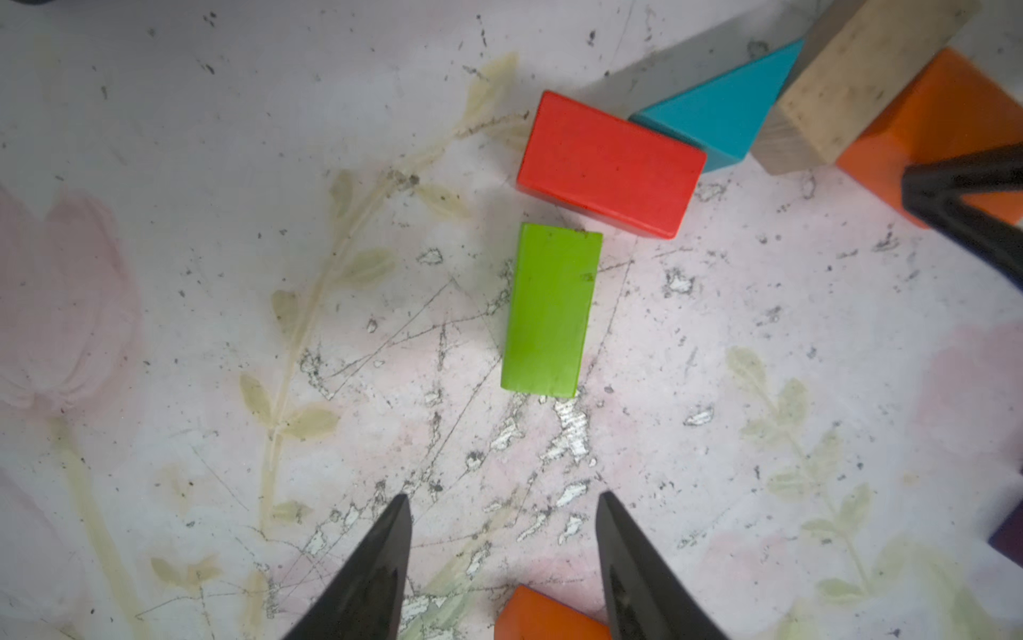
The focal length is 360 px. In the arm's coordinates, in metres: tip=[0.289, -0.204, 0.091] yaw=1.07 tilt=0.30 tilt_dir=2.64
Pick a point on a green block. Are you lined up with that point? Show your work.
Green block: pixel (550, 311)
Where the gripper would land: (505, 396)
Offset right in the image ≈ 0.016 m
Offset up in the image ≈ 0.043 m
Image right, in the arm's axes = (cos(yaw), sin(yaw)) = (cos(1.07), sin(1.07)) = (0.480, 0.877)
Image up, in the arm's axes = (-sin(yaw), cos(yaw)) = (-0.877, 0.480)
Move = offset right · image right + offset up · image up = 0.016 · (0.480, 0.877) + 0.043 · (-0.877, 0.480) = (-0.030, 0.035) m
Target = tip + move = (0.289, -0.204) + (-0.030, 0.035) = (0.259, -0.169) m
Distance to move = √((-0.030)² + 0.035²) = 0.046 m
Lined up (within 0.02 m)? 0.046 ≥ 0.02, so no
